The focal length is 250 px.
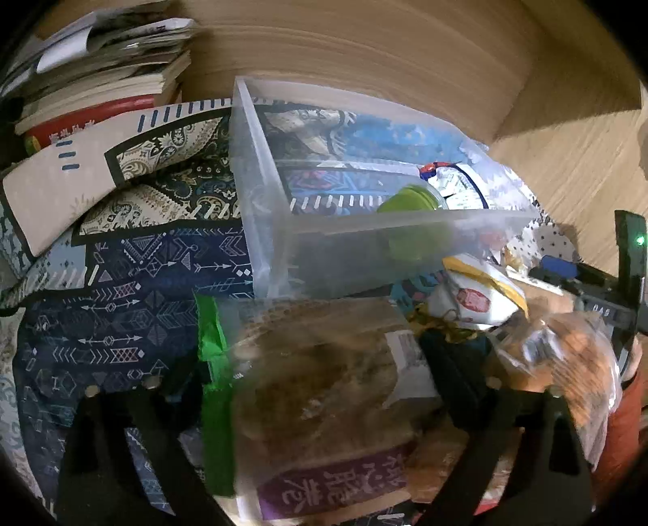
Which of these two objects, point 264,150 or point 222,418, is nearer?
point 222,418

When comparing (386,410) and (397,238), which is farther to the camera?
(397,238)

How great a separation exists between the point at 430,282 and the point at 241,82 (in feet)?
0.650

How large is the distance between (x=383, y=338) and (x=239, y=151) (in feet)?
0.433

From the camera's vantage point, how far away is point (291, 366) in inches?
2.90

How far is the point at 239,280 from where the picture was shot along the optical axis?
13.4 centimetres

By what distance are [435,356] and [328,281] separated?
5.7cm

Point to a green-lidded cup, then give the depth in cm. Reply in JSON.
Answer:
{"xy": [409, 200], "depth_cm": 14.9}

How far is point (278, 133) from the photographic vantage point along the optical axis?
8.35 inches

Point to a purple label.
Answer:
(331, 485)

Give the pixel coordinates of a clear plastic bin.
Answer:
(365,243)

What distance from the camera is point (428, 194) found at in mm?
146

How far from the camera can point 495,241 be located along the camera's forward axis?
182 millimetres

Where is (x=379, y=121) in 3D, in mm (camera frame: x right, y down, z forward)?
(69, -172, 266)

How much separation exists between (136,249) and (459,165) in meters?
0.282

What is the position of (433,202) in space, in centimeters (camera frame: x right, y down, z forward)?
(7.1, -3.8, 14.6)

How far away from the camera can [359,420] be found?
6.7cm

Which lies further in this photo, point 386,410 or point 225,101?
point 225,101

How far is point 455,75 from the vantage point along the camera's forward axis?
24.4cm

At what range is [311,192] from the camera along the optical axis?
0.191 metres
